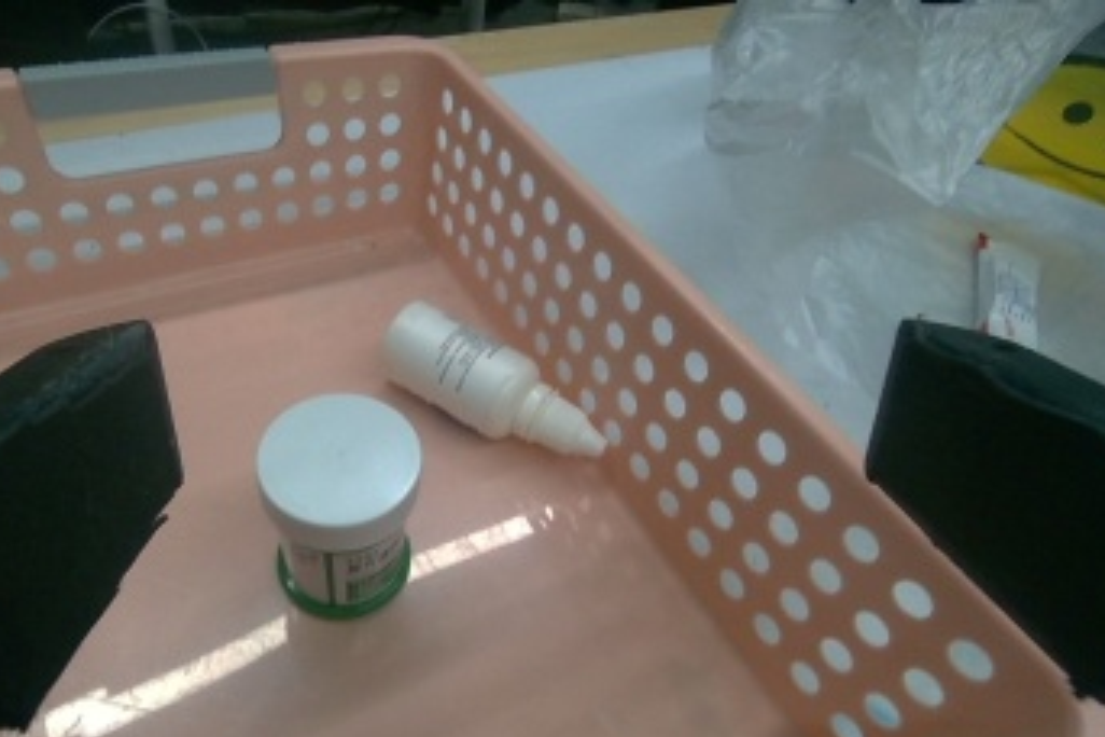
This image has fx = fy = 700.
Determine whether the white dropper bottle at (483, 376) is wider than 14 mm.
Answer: yes
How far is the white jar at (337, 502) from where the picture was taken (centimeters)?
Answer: about 16.4 cm
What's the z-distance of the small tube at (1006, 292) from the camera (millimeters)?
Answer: about 330 mm
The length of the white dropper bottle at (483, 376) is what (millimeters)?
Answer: about 83 mm
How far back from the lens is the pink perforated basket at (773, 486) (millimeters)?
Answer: about 179 mm
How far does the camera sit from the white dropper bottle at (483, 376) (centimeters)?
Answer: about 23.1 cm
